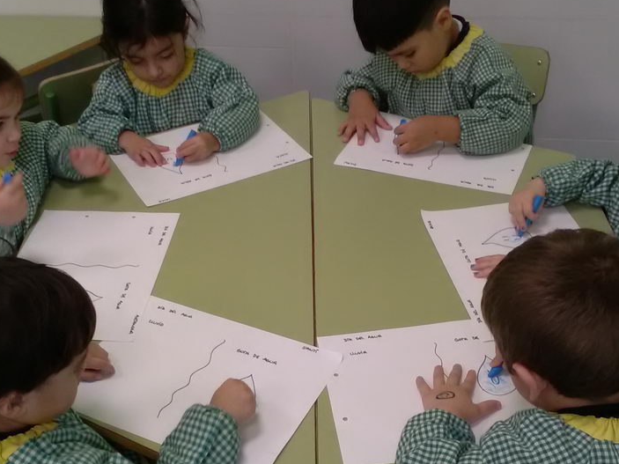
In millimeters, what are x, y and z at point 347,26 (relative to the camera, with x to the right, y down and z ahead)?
(134, -730, 2444)

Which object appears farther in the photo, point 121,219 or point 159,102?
point 159,102

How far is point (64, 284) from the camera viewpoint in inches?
35.7

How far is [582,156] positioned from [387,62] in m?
1.14

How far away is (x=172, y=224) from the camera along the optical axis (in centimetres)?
142

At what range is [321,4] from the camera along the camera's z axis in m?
2.41

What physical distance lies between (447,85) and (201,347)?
106 cm

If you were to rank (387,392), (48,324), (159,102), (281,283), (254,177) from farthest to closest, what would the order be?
1. (159,102)
2. (254,177)
3. (281,283)
4. (387,392)
5. (48,324)

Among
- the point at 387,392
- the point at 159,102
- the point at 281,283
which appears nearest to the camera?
the point at 387,392

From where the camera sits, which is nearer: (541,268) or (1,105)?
(541,268)

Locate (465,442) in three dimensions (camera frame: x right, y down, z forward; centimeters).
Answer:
(22, 30, 95)

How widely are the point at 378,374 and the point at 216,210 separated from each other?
581 mm

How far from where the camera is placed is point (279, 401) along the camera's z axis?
102cm

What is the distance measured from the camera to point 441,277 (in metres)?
1.27

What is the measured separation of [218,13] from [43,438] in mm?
1885

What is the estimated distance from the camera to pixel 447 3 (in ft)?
5.70

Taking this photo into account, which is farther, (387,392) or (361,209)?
(361,209)

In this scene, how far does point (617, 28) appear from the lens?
236 cm

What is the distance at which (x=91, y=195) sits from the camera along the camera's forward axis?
60.8 inches

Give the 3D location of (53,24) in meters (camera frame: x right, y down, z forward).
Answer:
(-0.93, -0.75, 2.46)

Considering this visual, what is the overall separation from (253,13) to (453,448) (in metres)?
1.92

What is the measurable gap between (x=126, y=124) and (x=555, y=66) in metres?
1.57

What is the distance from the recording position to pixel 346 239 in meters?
1.37
